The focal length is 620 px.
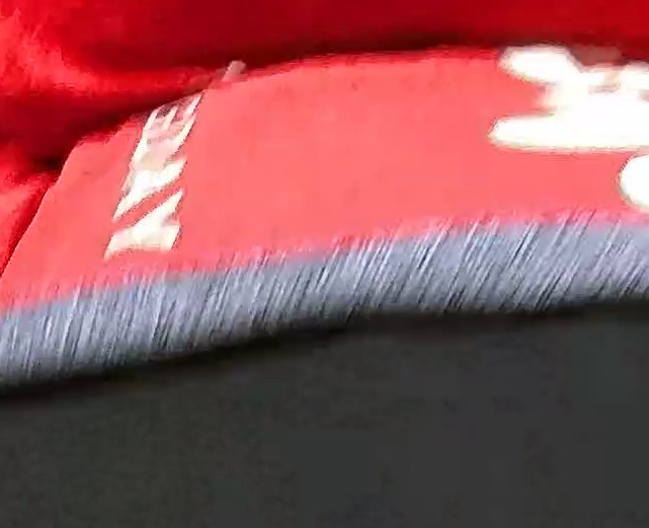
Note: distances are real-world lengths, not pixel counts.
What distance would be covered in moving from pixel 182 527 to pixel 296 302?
0.057 meters

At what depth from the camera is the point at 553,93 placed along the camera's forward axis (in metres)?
0.309

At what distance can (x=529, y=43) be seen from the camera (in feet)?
1.142

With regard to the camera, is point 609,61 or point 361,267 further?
point 609,61

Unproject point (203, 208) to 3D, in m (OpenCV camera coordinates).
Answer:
(-0.049, -0.024, 0.253)

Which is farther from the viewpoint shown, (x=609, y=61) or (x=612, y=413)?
(x=609, y=61)

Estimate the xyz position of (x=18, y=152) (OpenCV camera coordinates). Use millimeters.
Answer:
(-187, -80, 357)

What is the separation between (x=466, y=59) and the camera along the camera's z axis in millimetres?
339

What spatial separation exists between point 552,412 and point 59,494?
0.118 m

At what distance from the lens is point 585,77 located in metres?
0.327

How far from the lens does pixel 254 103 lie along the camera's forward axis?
0.317 m

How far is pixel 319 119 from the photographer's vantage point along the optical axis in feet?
0.969

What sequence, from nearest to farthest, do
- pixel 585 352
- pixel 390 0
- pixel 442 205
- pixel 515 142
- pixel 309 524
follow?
pixel 309 524 < pixel 585 352 < pixel 442 205 < pixel 515 142 < pixel 390 0

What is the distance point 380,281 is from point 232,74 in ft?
0.782

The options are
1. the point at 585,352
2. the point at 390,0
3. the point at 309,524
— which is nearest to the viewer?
the point at 309,524

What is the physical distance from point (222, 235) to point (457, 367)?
0.399 ft

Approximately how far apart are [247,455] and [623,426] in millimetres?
88

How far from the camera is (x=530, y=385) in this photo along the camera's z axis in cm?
13.9

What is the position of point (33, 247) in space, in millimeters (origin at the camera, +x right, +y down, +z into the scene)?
(-134, -14, 270)

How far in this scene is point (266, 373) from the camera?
144mm

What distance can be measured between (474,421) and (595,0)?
0.298 meters

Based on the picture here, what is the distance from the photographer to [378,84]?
0.318m

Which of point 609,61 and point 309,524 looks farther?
point 609,61
